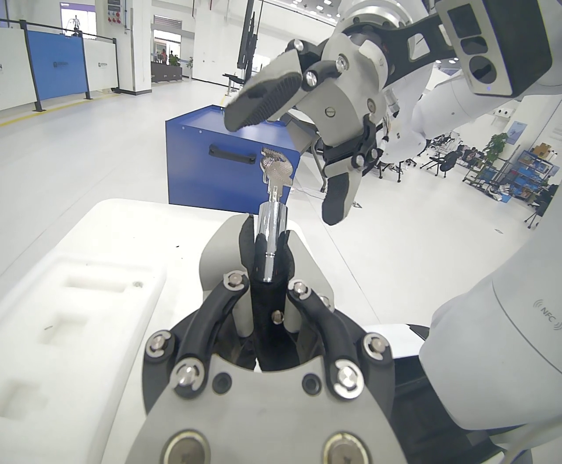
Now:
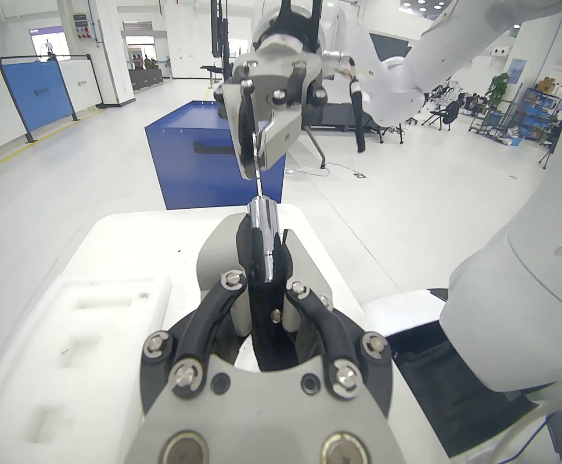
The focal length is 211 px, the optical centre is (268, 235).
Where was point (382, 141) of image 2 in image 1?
[381, 177]
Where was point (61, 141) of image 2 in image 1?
[70, 116]
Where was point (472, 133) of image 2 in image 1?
[466, 184]
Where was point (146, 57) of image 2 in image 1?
[171, 53]
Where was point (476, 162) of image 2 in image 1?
[465, 211]
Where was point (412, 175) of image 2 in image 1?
[405, 213]
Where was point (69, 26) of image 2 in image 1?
[101, 7]
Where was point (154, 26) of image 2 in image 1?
[184, 25]
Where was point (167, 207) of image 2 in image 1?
[170, 201]
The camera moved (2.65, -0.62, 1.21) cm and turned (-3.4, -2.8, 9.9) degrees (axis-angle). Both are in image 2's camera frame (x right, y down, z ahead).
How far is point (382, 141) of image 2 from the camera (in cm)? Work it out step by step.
Same point in image 1: (381, 177)
Lens distortion: small
With the camera's turn undone = (381, 177) rotated by (3.4, 2.8, -9.9) degrees = (384, 141)
Parallax in x = 384 - 382 = 2 px, too small to triangulate
Depth by eye ~ 370.7 cm
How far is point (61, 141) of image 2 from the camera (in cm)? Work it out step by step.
Same point in image 1: (70, 116)
Lens distortion: too large to triangulate
Depth by eye ~ 289.9 cm
